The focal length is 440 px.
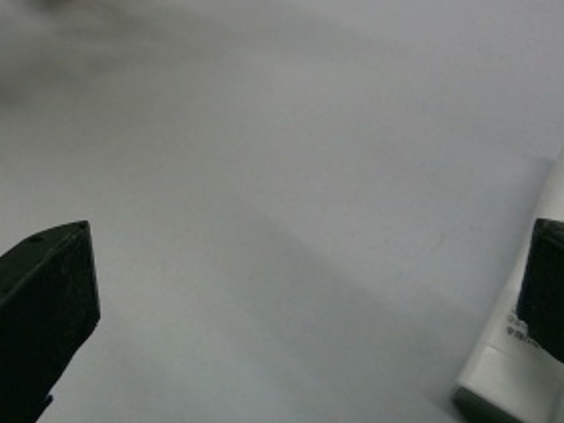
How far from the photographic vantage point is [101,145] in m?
0.195

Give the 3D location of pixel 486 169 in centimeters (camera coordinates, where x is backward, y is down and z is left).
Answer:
(-14.9, -1.4, -6.9)

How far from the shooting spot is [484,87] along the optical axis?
0.551 ft

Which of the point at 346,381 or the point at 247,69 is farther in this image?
the point at 247,69

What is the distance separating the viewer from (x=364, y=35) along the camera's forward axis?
0.198m

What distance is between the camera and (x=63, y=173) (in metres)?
0.190

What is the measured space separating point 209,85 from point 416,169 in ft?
0.337

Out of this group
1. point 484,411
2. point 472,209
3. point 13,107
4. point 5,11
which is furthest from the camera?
point 5,11

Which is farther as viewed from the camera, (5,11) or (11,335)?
(5,11)

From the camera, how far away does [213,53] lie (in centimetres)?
21.4

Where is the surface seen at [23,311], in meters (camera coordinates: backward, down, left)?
(-0.063, 0.015, 0.038)

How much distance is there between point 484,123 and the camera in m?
0.160

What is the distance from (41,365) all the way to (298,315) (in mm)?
81

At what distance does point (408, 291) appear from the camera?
0.133 meters

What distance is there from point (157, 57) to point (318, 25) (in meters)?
0.083

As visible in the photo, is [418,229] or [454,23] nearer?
[418,229]

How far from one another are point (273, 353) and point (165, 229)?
6.3 cm

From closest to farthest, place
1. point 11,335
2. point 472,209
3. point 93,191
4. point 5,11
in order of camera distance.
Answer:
1. point 11,335
2. point 472,209
3. point 93,191
4. point 5,11

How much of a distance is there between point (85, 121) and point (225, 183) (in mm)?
88

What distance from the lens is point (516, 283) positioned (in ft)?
0.360

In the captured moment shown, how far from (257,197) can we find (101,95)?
110 mm

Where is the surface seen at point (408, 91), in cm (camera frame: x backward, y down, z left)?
(-17.5, -4.8, -5.0)

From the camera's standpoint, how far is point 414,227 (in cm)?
14.3
